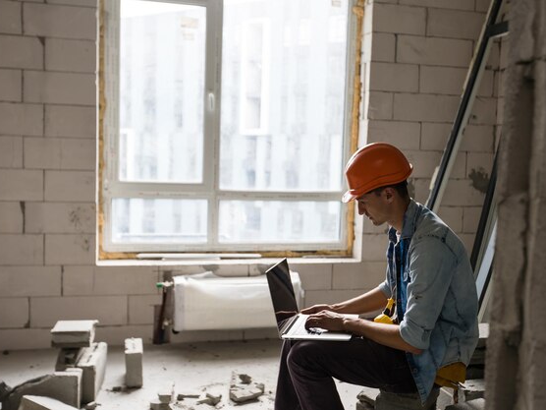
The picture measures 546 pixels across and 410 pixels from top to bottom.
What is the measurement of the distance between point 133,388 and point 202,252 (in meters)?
1.20

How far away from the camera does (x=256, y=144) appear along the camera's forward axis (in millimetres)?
4239

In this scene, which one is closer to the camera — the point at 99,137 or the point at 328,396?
the point at 328,396

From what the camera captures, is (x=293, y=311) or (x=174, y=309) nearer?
(x=293, y=311)

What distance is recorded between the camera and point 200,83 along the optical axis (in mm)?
4098

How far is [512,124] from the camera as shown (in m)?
1.04

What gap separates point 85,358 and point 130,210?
47.2 inches

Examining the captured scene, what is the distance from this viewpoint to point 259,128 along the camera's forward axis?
4.23 m

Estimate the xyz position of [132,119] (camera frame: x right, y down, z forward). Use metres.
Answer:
(-0.95, -0.58, 4.04)

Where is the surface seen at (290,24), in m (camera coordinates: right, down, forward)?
(0.12, -1.26, 4.18)

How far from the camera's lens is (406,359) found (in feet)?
6.93

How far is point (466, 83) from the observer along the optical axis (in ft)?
13.7

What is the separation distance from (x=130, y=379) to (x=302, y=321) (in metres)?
1.37

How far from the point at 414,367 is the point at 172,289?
7.26 ft

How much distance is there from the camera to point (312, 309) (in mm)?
2503

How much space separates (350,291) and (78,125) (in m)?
2.16

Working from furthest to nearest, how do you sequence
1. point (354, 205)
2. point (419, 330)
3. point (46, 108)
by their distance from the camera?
point (354, 205) → point (46, 108) → point (419, 330)

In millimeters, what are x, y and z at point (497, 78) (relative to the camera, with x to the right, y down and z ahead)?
(1654, -934, 4397)

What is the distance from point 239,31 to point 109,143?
1162mm

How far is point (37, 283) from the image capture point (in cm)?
381

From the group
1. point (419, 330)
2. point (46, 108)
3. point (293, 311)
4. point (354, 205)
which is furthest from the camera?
point (354, 205)

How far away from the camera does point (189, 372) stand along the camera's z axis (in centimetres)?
354

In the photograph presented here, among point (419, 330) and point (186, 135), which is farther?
point (186, 135)
